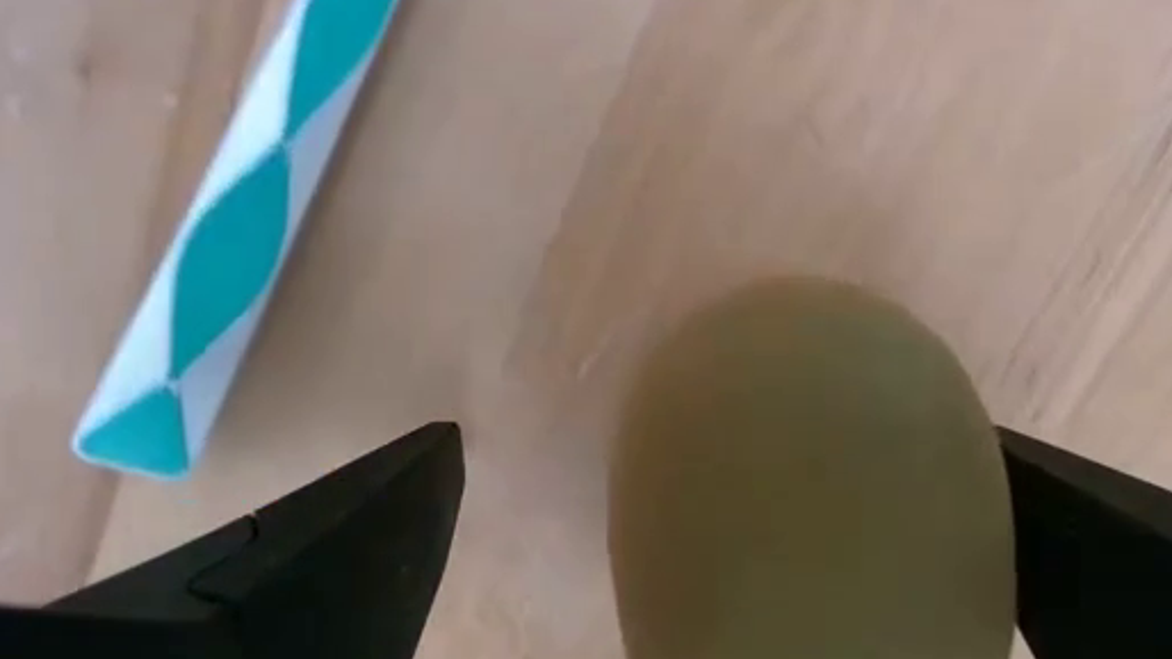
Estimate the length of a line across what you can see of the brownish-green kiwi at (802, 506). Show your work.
Real span: about 5.0 cm
Endpoints: (609, 506), (1011, 506)
Span in pixels = 1011 - 609 = 402 px
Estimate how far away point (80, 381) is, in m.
0.102
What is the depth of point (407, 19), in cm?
9.4
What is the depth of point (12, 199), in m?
0.095
